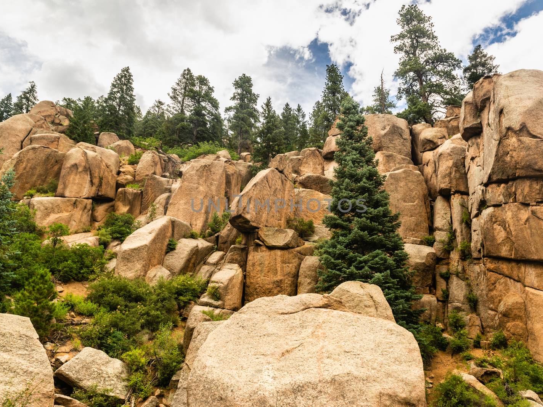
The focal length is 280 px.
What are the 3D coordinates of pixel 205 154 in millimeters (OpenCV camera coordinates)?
(-8318, -6239, 35670)

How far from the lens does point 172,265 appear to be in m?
17.8

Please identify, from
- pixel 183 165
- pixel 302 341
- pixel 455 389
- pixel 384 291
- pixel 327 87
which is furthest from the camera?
pixel 327 87

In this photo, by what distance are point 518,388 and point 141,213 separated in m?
26.5

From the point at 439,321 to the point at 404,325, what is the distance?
14.3ft

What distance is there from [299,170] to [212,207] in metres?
11.5

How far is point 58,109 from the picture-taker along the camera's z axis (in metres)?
39.5

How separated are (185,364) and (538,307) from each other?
15314mm

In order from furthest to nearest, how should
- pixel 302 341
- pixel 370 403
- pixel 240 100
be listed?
pixel 240 100, pixel 302 341, pixel 370 403

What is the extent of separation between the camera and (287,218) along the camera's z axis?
67.1 ft

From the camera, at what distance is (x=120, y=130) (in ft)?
133

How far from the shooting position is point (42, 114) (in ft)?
121

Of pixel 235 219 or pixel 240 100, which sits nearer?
pixel 235 219

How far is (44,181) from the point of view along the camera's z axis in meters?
23.7

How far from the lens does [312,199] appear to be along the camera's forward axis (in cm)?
2266

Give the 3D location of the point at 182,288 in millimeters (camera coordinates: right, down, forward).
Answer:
(-5096, 4854, 16084)

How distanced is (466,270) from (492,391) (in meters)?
6.63

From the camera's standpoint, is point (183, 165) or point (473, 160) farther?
point (183, 165)

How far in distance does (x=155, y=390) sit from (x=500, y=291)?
16164 millimetres

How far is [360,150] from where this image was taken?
16.4m

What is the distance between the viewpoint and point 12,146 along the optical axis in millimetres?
27556

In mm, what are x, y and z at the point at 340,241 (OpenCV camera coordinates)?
(3530, 1934, 14149)

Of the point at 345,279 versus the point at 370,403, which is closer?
the point at 370,403
